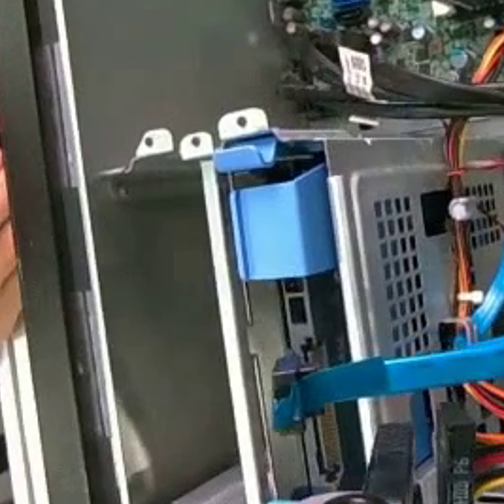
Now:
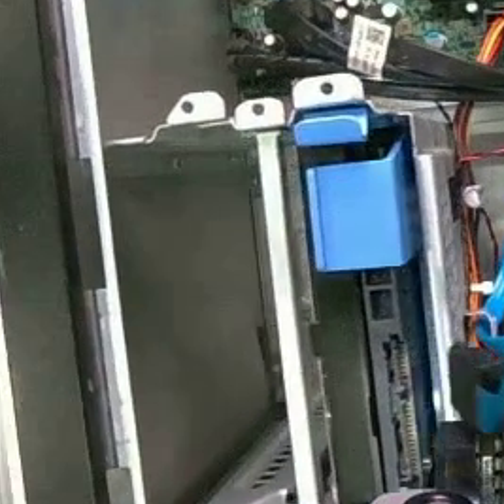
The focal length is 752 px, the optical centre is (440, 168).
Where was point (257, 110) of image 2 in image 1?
[195, 142]
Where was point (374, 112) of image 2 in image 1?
[284, 140]
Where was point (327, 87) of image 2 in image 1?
[242, 121]
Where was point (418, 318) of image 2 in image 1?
[341, 324]
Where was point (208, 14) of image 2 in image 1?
[269, 49]
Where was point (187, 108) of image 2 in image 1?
[149, 143]
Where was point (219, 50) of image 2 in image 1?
[274, 81]
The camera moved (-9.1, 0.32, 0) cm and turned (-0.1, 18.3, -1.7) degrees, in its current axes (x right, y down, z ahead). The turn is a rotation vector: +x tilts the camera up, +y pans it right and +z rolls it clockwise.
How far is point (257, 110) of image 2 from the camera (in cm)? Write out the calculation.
Same point in image 1: (195, 142)
Lens distortion: small
Corrected for the turn = (195, 142) rotated by (0.1, -18.3, 1.7) degrees = (-112, 123)
Parallax in x = -112 - 257 = -369 px
Pixels from centre = -112 - 440 = -552 px
Depth = (focal length * move right - pixels from centre * move ahead) / parallax = (752 * (-9.1) - (-552) * 0) / (-369) = (-6843.2 - 0) / (-369) = -6843.2 / (-369) = 18.5 cm
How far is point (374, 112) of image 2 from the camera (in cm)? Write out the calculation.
Same point in image 1: (284, 140)
Lens distortion: small
Corrected for the turn = (284, 140) rotated by (0.1, -18.3, 1.7) degrees = (7, 126)
Parallax in x = 7 - 374 = -367 px
Pixels from centre = 7 - 440 = -433 px
Depth = (focal length * move right - pixels from centre * move ahead) / parallax = (752 * (-9.1) - (-433) * 0) / (-367) = (-6843.2 - 0) / (-367) = -6843.2 / (-367) = 18.6 cm
